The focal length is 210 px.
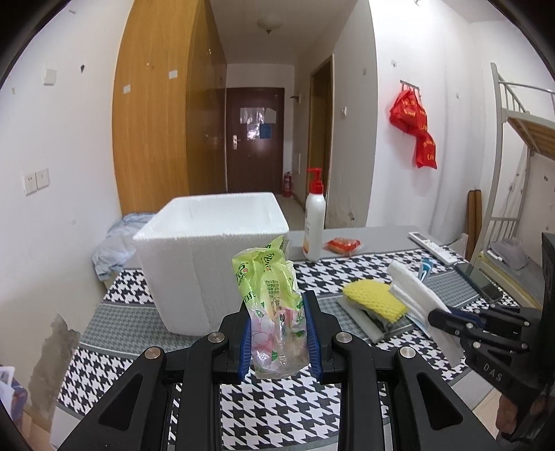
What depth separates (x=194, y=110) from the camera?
1289mm

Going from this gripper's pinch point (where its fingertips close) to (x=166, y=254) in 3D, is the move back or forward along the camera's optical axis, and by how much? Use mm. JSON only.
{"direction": "forward", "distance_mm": 79}

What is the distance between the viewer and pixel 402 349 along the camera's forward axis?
6.6 cm

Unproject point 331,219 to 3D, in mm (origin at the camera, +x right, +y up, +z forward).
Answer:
(549, 234, 2183)

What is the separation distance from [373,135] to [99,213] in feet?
6.297

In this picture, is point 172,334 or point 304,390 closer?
point 304,390

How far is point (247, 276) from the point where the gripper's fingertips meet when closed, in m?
0.029

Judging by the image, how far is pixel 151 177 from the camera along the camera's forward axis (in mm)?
1240

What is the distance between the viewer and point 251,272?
11.6 centimetres

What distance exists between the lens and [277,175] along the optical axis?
3.852 meters

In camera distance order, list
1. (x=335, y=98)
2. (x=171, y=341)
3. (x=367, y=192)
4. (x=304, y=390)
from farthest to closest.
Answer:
(x=335, y=98) > (x=367, y=192) > (x=171, y=341) > (x=304, y=390)

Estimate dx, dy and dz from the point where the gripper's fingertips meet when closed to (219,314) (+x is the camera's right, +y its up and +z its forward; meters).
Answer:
(-0.077, -0.060, 0.127)

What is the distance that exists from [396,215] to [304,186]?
1.772 meters

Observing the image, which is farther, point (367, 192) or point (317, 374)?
point (367, 192)

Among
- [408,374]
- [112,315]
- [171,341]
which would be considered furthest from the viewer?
[112,315]

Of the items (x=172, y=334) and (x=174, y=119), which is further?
(x=174, y=119)

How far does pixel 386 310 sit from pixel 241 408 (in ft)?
0.746

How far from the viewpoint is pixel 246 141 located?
3.498m

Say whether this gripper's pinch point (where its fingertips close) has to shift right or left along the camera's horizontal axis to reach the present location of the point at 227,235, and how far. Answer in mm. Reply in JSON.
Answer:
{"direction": "left", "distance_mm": 52}

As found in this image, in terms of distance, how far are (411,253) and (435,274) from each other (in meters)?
0.107

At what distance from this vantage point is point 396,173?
1365mm

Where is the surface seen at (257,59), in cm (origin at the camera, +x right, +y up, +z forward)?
(-36.5, 314.5, 269.1)

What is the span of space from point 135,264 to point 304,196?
9.406 ft

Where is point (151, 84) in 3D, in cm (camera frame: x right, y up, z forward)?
(-84.6, 104.6, 93.7)

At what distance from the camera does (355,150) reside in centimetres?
156.2

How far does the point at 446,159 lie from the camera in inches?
53.51

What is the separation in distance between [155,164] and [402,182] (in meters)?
1.795
